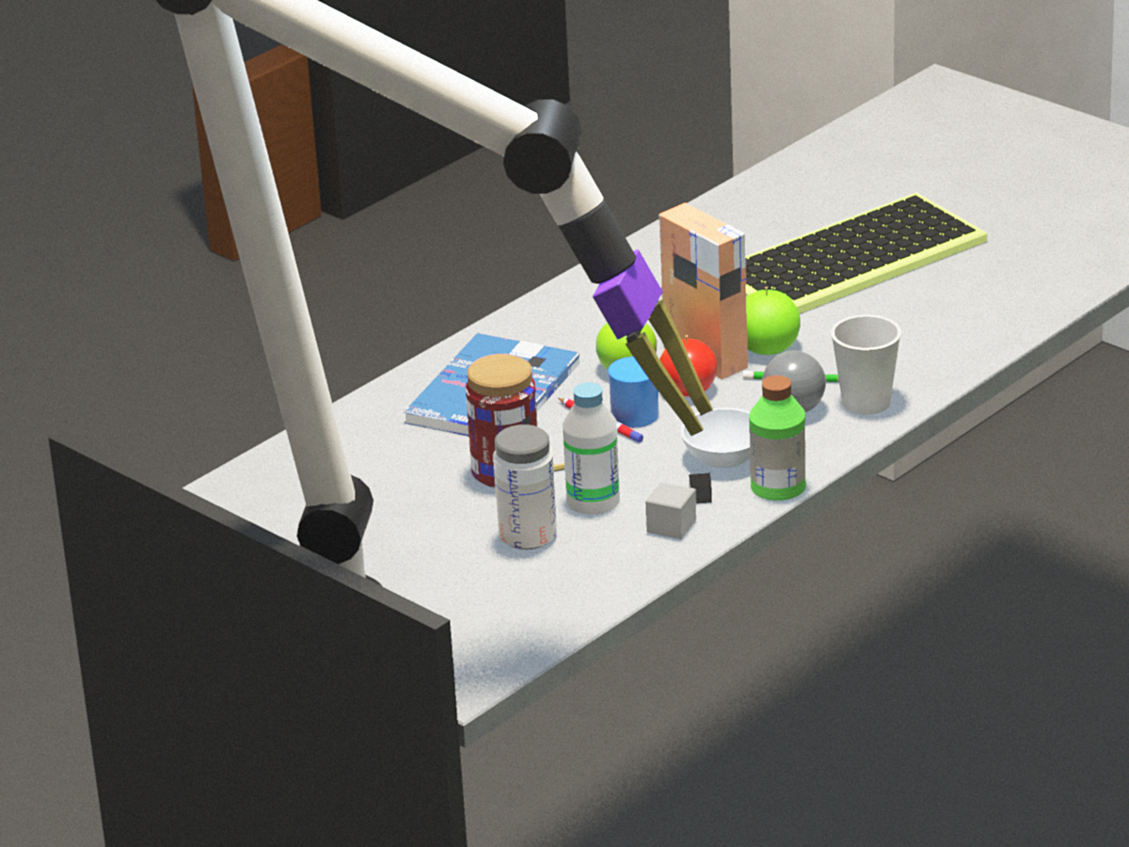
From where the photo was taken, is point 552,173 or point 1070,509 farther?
point 1070,509

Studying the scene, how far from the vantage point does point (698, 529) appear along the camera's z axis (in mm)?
3735

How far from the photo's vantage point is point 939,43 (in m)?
5.181

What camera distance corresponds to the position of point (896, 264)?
13.666 feet

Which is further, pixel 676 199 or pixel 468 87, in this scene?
pixel 676 199

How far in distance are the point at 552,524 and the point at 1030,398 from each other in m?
2.087

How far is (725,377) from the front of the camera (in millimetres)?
3992

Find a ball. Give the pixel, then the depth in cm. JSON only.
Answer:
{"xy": [800, 376], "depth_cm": 387.7}

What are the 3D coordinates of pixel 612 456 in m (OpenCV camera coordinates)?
(0.050, 0.034, 3.746)

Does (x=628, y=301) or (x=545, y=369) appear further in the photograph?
(x=545, y=369)

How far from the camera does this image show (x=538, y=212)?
6.266m

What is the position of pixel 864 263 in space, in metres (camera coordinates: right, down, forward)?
(0.342, -0.183, 4.170)

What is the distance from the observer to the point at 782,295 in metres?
4.014

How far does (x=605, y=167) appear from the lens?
6.396 metres

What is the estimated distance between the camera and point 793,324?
400.1 cm

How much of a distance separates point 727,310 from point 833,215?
0.400 m

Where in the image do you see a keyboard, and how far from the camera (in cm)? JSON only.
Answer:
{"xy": [860, 251], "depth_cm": 419.0}

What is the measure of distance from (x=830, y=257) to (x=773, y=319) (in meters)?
0.221

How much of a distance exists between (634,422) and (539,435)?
249mm
